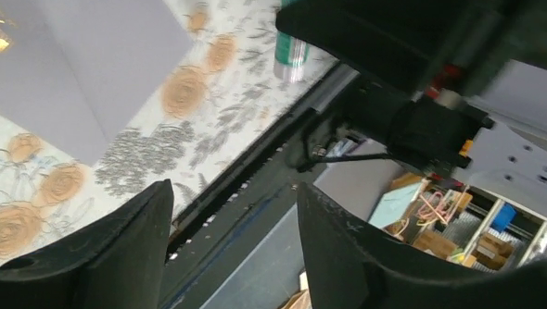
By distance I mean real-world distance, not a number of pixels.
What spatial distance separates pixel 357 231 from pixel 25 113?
0.637 feet

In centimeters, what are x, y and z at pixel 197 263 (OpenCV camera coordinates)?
(-8.1, 11.5, 42.1)

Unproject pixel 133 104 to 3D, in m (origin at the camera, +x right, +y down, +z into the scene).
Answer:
(-0.094, -0.034, 0.258)

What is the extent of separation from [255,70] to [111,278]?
285 mm

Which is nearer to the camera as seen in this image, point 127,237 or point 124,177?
point 127,237

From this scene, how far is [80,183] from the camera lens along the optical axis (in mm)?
257

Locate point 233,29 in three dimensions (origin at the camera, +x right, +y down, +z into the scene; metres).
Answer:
(-0.031, -0.096, 0.300)

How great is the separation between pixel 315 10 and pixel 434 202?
13.305 ft

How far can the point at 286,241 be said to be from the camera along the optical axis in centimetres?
57.1

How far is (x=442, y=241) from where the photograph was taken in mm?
3755

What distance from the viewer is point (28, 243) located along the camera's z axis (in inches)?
9.73

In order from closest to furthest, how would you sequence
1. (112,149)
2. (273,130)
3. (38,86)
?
(38,86)
(112,149)
(273,130)

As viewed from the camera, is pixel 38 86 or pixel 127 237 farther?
pixel 38 86

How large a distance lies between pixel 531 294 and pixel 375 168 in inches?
27.85

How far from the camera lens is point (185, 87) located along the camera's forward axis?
0.289 meters

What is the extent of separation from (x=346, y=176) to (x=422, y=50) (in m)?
0.462

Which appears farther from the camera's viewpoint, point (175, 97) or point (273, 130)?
point (273, 130)

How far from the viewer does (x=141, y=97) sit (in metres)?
0.262

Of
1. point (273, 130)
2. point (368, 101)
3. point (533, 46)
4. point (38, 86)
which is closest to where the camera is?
point (533, 46)

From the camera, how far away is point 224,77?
1.043 ft

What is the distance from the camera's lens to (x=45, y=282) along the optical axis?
0.052 metres

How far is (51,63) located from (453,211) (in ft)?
13.945

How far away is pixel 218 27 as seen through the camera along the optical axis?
287 millimetres
